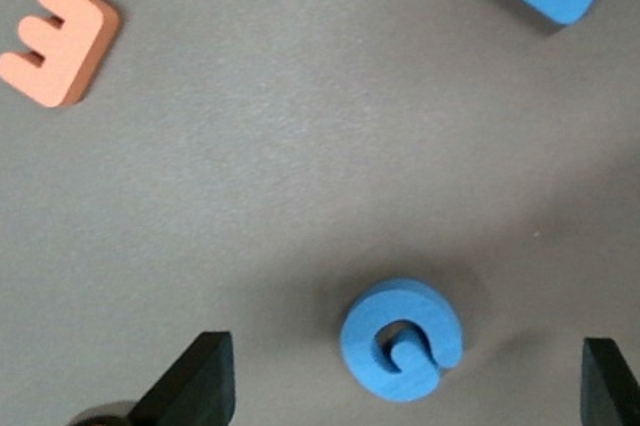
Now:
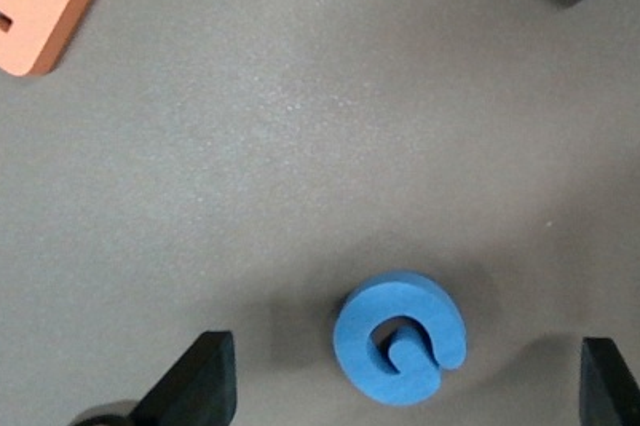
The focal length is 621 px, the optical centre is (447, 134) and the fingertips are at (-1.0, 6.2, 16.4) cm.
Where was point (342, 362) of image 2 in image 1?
[349, 363]
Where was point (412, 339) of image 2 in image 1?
[413, 341]
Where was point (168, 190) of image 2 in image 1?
[187, 208]
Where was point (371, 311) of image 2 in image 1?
[374, 317]
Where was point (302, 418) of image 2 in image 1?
[312, 413]
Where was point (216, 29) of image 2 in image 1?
[228, 60]
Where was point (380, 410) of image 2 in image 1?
[384, 406]
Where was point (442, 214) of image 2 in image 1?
[439, 226]
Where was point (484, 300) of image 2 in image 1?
[478, 303]
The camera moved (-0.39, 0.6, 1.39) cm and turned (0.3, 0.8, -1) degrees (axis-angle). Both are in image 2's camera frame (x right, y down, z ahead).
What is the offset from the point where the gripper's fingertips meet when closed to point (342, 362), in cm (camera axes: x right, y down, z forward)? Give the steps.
Match in image 1: (349, 363)
Lens distortion: small
With the camera's turn undone = (349, 363) rotated by (-0.3, -0.8, 1) degrees = (336, 365)
Shift in x = 336 − 342 = -6 px, too small to triangulate
Depth ≈ 15.4 cm
Right of the camera = (x − centre x) × depth ÷ focal length = (342 − 447) × 15.4 ÷ 621 = -2.6 cm
Down from the camera = (y − centre y) × depth ÷ focal length = (362 − 134) × 15.4 ÷ 621 = 5.7 cm
Offset = (right, down, depth) − fingertips = (-2.6, 5.7, 15.4) − (-1.0, 6.2, 16.4) = (-1.6, -0.5, -1.0) cm
Between the fingers? yes
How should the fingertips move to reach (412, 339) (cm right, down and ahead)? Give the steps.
Match in image 1: (413, 341)
Lens distortion: small
With the camera's turn undone = (413, 341) rotated by (-0.3, -0.8, 1) degrees = (401, 344)
Shift in x = 401 − 412 = -11 px
Pixels from centre = 401 − 447 = -46 px
Depth = (focal length × move right − pixels from centre × move ahead) ÷ shift = (621 × (-0.39) − (-46) × 1.39) ÷ (-11) = (-242.19 − (-63.94)) ÷ (-11) = -178.25 ÷ (-11) = 16.2 cm
Right of the camera = (x − centre x) × depth ÷ focal length = (412 − 447) × 16.2 ÷ 621 = -0.9 cm
Down from the camera = (y − centre y) × depth ÷ focal length = (339 − 134) × 16.2 ÷ 621 = 5.3 cm
Offset = (right, down, depth) − fingertips = (-0.9, 5.3, 16.2) − (-1.0, 6.2, 16.4) = (0.1, -0.9, -0.2) cm
Between the fingers? yes
